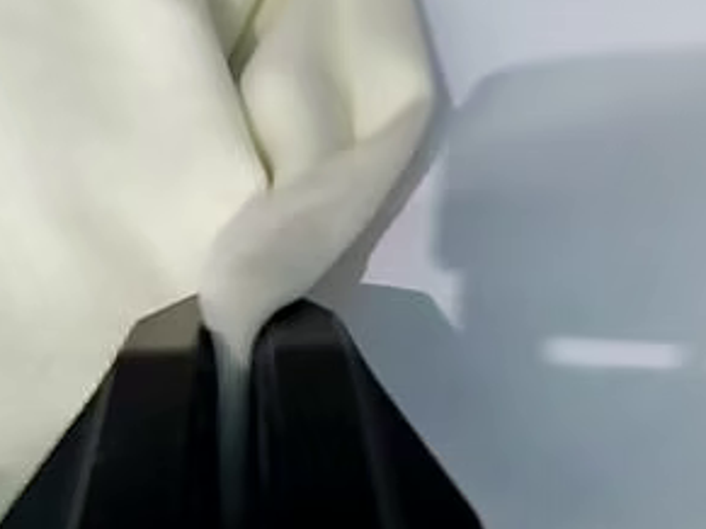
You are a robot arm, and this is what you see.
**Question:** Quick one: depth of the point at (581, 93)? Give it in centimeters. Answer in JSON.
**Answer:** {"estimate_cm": 10.8}

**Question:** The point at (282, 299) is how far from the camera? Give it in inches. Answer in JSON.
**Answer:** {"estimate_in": 3.3}

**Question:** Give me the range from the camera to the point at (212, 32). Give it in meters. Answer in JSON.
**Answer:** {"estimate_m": 0.110}

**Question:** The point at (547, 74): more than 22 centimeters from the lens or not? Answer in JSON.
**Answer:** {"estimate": false}

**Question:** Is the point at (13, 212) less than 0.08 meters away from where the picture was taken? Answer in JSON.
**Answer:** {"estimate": false}

